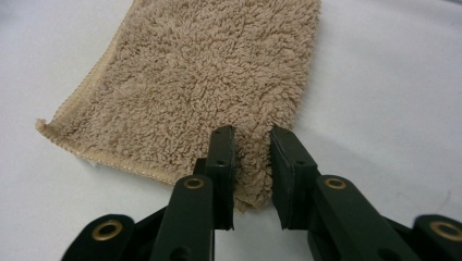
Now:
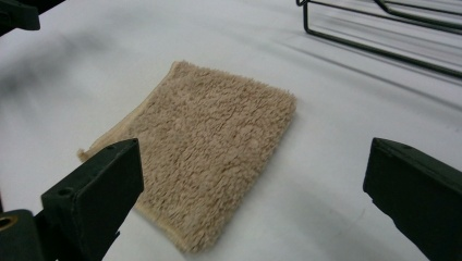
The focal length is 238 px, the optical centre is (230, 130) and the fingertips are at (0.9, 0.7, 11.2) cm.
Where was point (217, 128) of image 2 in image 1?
[229, 50]
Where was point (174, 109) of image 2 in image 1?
[160, 42]
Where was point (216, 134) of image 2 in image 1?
[229, 57]
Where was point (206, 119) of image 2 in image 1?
[209, 43]
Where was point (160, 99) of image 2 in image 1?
[134, 35]
